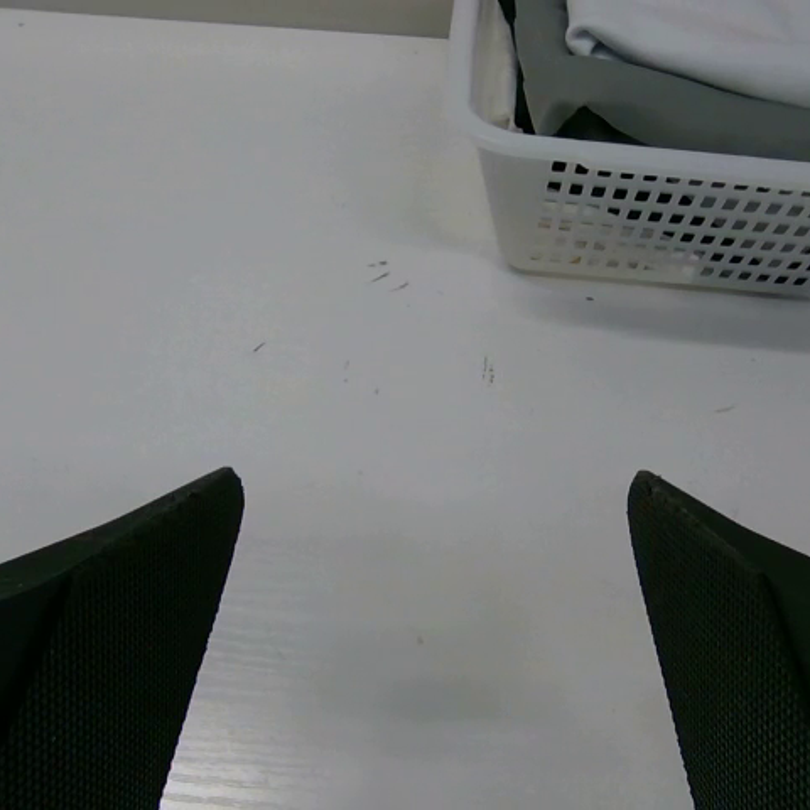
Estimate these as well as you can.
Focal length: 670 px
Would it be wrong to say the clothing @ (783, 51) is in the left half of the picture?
Yes
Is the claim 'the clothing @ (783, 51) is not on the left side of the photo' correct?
Yes
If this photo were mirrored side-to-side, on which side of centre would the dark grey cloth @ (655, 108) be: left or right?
Left
